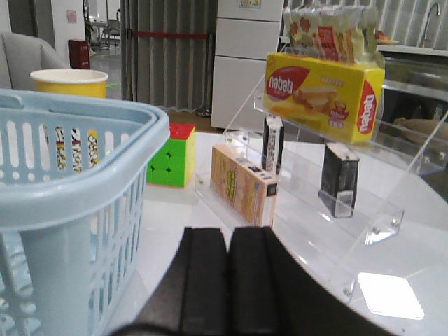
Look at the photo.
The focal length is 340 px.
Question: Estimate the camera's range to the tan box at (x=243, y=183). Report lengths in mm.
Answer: Looks like 503 millimeters.

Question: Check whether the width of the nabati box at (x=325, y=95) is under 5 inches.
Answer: Yes

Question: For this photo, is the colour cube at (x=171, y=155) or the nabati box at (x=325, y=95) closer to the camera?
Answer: That would be the nabati box.

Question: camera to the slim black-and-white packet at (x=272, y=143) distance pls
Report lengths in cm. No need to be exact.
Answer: I'd say 50 centimeters.

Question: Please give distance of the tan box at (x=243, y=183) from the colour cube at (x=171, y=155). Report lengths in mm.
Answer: About 156 millimeters.

